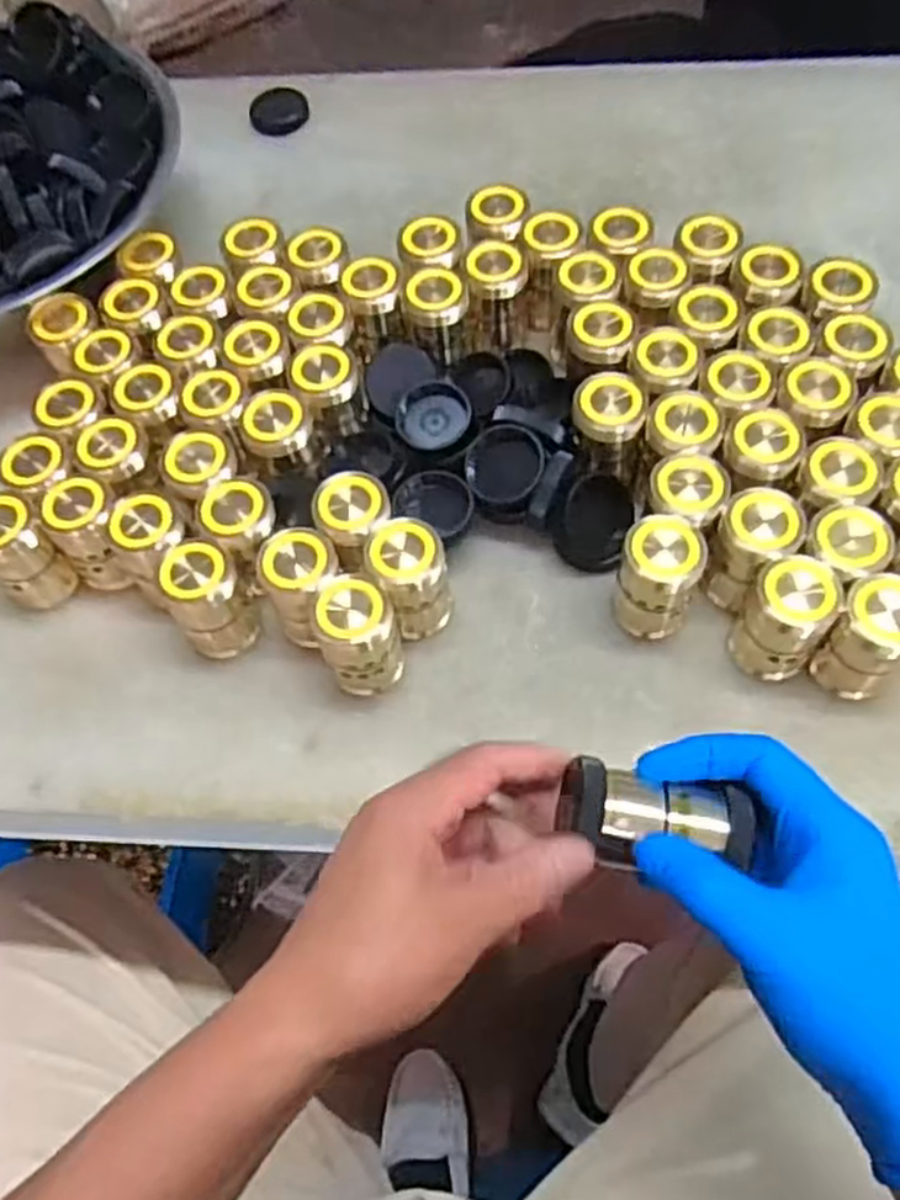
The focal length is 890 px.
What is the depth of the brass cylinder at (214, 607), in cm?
45.9
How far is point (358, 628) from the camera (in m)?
0.423
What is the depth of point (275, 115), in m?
0.665
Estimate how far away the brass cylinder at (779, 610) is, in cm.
42.8
